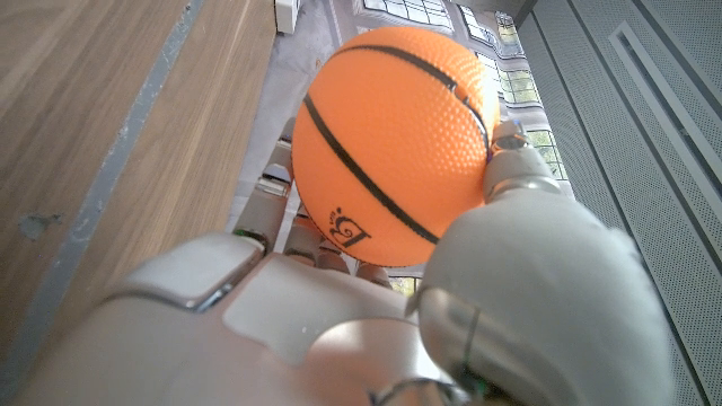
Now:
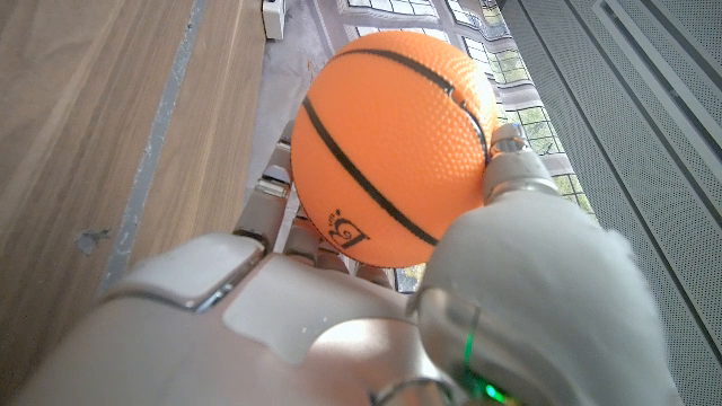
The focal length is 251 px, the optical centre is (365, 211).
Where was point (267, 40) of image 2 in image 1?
[277, 33]
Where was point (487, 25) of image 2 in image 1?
[502, 43]
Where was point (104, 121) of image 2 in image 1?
[70, 96]
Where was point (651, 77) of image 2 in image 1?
[662, 113]
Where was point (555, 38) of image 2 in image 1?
[569, 64]
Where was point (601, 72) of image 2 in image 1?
[612, 103]
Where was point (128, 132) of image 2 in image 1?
[100, 111]
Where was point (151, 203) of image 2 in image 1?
[122, 189]
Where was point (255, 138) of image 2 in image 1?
[254, 130]
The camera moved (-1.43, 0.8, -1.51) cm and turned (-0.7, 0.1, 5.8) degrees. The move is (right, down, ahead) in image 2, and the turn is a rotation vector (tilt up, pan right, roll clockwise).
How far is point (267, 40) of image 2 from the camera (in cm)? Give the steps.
Same point in image 1: (277, 33)
Lens distortion: small, but non-square pixels can throw off triangulation
Depth ≈ 72.1 cm
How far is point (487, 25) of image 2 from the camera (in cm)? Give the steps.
Same point in image 1: (502, 43)
Lens distortion: small, but non-square pixels can throw off triangulation
Depth ≈ 95.7 cm
